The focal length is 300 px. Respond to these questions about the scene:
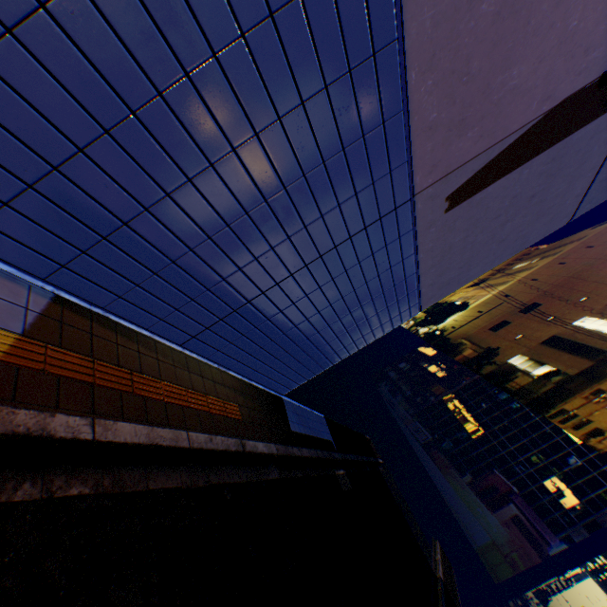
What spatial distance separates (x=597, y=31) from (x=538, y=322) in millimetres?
32264

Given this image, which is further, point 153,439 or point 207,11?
point 153,439

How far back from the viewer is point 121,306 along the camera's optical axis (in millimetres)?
3994

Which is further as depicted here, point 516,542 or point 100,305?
point 516,542

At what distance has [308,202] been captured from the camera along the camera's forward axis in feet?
13.1

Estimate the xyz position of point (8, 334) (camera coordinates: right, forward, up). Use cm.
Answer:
(-258, 265, -27)

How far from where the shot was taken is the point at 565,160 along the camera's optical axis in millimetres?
5809

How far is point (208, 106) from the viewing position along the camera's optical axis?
274 cm

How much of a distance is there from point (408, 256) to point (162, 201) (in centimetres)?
451

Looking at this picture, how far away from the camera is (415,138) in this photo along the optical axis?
3979 mm

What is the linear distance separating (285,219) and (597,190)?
8.15 metres

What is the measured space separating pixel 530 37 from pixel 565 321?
105 feet

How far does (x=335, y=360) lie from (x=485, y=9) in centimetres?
705

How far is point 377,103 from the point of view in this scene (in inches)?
133

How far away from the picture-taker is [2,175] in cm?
250

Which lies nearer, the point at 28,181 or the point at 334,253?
the point at 28,181

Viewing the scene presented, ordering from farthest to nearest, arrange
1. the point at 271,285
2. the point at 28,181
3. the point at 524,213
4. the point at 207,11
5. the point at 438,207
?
the point at 524,213, the point at 438,207, the point at 271,285, the point at 28,181, the point at 207,11

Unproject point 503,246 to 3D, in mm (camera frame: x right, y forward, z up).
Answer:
(4892, 7438, 1406)

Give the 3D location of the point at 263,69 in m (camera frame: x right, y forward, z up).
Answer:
(-0.36, 2.71, 2.08)

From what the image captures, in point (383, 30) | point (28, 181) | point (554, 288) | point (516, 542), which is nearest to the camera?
point (28, 181)

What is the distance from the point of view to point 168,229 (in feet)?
11.4

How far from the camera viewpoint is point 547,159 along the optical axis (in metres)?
5.54

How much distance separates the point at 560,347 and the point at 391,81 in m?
30.0
